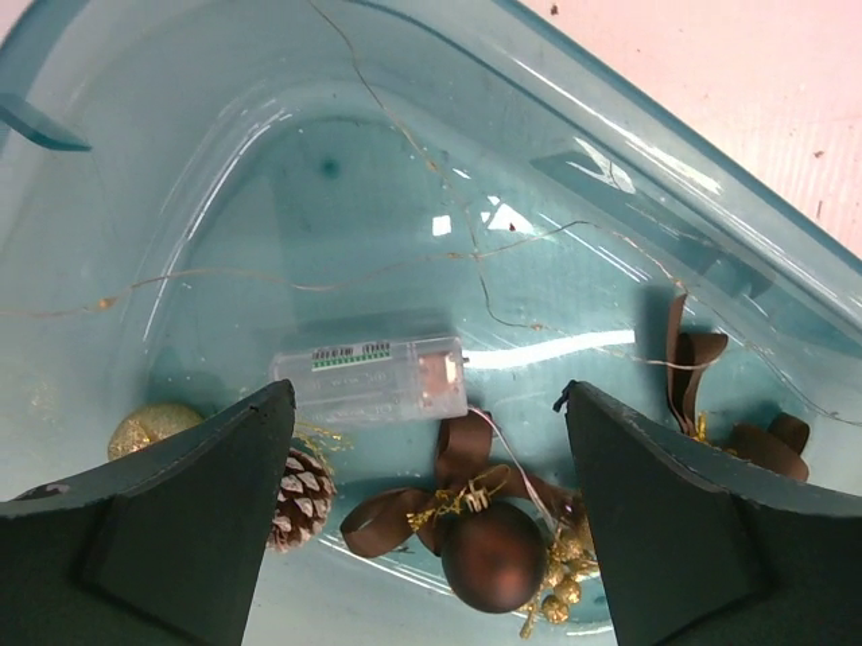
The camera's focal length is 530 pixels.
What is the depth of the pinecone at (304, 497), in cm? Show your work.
Real size ≈ 3.6 cm
Edge pixels: (291, 549), (315, 460)
Apparent size = √((315 - 291)² + (549 - 460)²) = 92 px
Distance from the camera = focal length · real size / apparent size = 530 · 3.6 / 92 = 20.7 cm
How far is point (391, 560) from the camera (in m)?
0.272
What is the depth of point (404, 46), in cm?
18.4
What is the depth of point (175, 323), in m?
0.216
